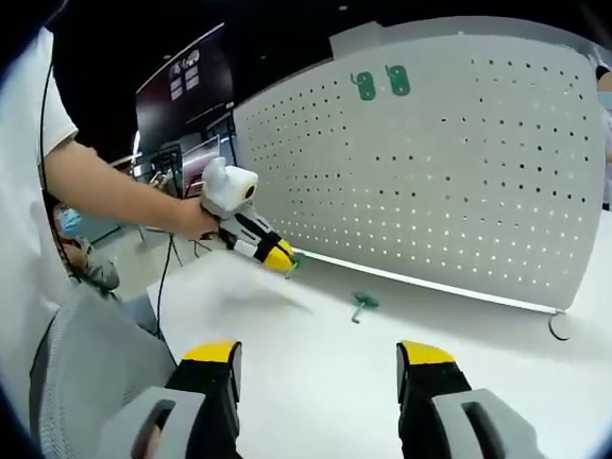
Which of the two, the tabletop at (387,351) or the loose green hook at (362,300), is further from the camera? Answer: loose green hook
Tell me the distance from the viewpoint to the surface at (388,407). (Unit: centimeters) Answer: 16.3
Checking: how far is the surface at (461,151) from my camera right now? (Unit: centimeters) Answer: 21.8
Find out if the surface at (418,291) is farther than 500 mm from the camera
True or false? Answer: false
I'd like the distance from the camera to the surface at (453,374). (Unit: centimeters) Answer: 5.6
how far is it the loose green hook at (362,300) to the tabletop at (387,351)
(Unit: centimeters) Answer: 10.3
